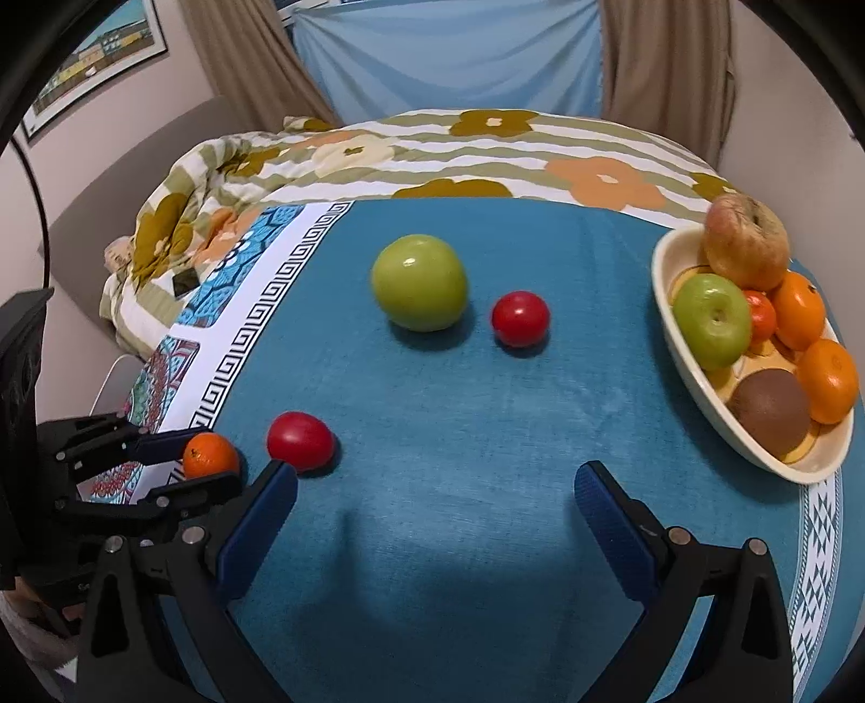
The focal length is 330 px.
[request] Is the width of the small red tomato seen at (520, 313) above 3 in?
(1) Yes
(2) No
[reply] 2
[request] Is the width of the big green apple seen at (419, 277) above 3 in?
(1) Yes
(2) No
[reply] 2
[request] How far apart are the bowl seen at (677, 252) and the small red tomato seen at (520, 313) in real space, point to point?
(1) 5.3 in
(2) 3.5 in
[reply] 1
